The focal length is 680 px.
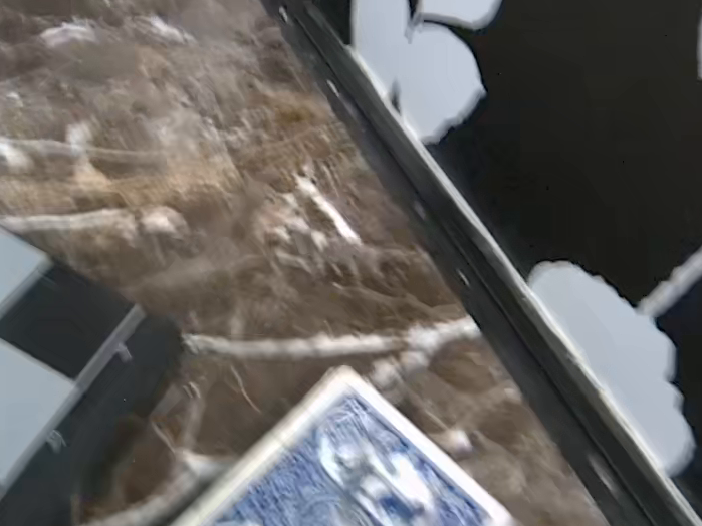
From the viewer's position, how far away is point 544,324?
36.6 cm

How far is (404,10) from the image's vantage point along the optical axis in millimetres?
443

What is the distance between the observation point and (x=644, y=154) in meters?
0.322

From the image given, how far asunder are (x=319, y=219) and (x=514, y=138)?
13.7 centimetres

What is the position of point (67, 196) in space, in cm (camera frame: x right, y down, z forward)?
(-11.4, -2.4, 25.9)

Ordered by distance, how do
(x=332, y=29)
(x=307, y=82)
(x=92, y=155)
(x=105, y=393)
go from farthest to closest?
(x=332, y=29) > (x=307, y=82) > (x=92, y=155) > (x=105, y=393)

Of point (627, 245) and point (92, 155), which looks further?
point (627, 245)

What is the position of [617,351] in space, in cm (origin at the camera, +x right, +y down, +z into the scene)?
(12.3, 4.2, 34.0)

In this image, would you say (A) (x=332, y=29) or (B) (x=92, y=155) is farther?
(A) (x=332, y=29)

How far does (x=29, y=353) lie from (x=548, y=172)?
27.2 cm

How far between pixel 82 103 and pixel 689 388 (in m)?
0.292

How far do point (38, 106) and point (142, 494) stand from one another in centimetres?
17.9

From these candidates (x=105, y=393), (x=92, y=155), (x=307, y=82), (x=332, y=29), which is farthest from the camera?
(x=332, y=29)

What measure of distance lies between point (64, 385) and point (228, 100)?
0.623ft

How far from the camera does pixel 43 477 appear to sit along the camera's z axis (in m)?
0.156

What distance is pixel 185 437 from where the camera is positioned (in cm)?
20.7

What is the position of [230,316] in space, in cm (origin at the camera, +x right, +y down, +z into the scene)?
(-4.6, 1.9, 24.5)

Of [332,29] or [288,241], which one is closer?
[288,241]

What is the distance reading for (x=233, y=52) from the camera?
1.186 ft

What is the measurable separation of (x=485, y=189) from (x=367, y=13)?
0.492ft

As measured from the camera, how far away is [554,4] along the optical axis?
0.351 metres

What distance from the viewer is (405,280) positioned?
11.29 inches

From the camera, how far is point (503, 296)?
0.347 m
